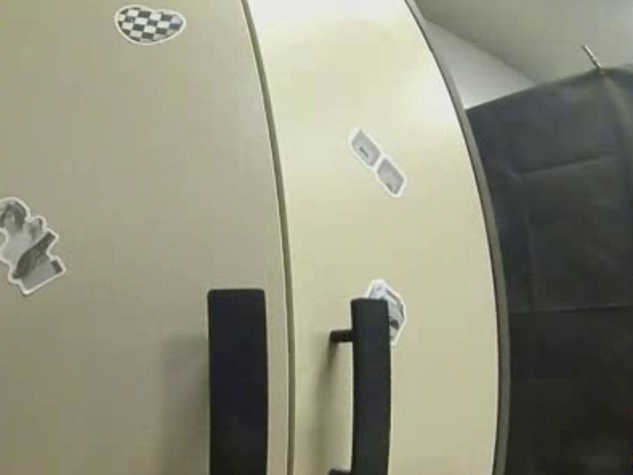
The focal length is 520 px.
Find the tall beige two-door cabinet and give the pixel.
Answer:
(79, 405)

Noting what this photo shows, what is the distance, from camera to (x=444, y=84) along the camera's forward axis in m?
0.54

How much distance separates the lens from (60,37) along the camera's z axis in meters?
0.33

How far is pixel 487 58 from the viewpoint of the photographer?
2.24 meters

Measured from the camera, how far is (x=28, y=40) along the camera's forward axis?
1.042 ft
